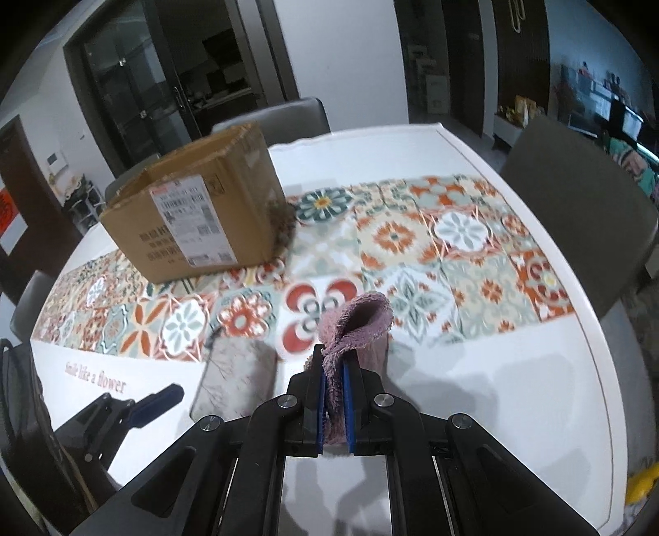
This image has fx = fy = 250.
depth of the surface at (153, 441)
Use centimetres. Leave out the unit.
18.3
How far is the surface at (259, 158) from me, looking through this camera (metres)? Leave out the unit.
0.276
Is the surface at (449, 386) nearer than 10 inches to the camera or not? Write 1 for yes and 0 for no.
1
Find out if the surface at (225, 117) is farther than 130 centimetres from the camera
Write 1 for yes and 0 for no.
1
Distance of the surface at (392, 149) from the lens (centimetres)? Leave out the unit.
46.2
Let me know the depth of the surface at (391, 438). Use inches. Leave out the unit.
2.5
